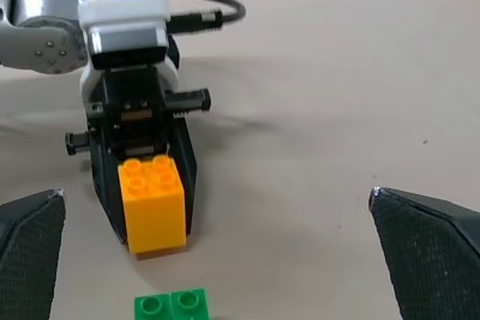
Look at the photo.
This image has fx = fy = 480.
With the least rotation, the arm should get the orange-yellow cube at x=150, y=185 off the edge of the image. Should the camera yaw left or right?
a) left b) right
b)
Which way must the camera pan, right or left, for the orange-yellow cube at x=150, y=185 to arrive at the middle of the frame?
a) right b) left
b)
